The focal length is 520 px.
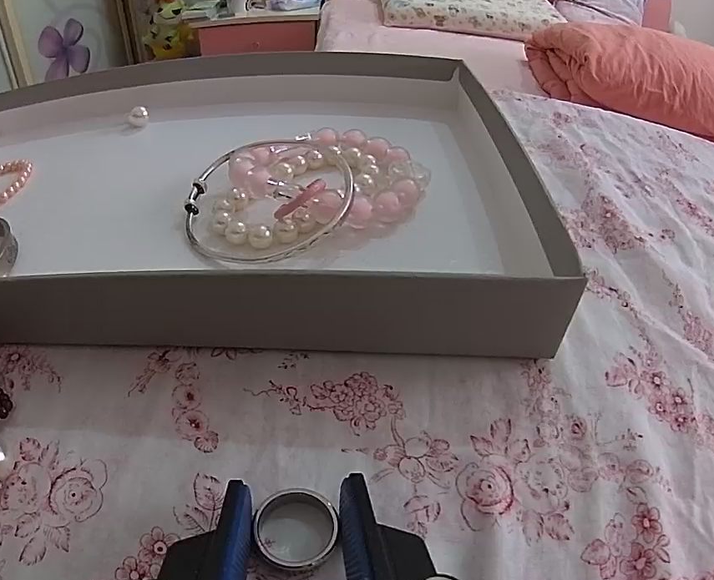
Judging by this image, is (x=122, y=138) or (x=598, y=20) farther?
(x=598, y=20)

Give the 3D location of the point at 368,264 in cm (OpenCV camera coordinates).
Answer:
(0.4, -0.9, 19.1)

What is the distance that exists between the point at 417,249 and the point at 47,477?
0.152m

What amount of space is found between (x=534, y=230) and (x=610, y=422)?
73 millimetres

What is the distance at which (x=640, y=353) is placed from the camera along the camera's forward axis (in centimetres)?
16.7

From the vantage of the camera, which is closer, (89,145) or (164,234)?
(164,234)

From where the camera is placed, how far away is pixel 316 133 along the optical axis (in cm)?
24.5

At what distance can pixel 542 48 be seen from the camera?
4.153 ft

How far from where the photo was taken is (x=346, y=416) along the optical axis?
14.3 centimetres

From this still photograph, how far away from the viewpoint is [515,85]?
1225mm

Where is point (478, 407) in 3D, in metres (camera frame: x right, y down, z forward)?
(0.037, 0.034, 0.147)

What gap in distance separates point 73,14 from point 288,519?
6.735 feet

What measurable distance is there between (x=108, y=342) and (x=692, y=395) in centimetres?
20.3

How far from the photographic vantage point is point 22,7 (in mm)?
1208

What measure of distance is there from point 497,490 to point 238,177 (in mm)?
160

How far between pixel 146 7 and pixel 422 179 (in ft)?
6.973

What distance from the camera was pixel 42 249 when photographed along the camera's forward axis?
19.7cm

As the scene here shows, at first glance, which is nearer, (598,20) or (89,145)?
(89,145)

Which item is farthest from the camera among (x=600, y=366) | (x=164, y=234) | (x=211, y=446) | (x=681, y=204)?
(x=681, y=204)

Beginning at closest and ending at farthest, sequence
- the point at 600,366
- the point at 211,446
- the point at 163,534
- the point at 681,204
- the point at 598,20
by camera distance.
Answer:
the point at 163,534 < the point at 211,446 < the point at 600,366 < the point at 681,204 < the point at 598,20

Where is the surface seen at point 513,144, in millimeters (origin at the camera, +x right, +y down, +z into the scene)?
(68, -64, 210)

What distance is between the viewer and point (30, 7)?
4.108 ft

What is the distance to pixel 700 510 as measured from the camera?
0.121 m
